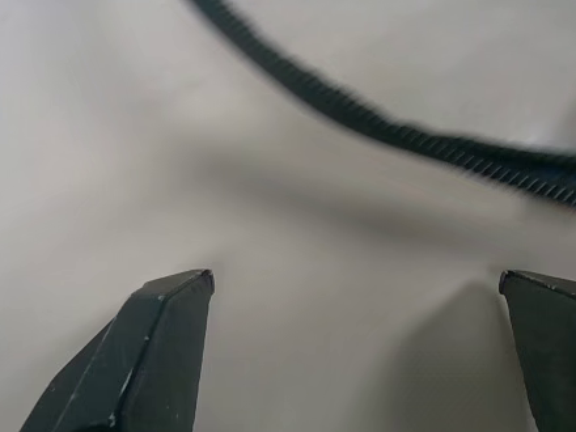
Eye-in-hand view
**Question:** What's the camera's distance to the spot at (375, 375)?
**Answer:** 4.0 inches

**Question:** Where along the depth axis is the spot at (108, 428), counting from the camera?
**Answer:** 2.3 inches

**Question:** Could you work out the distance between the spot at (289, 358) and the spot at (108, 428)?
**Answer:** 2.0 inches

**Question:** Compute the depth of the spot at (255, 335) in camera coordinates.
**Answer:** 4.3 inches

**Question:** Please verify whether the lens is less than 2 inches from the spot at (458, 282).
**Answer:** No

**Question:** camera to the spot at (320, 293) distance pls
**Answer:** 4.4 inches

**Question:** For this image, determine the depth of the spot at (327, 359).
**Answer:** 4.1 inches

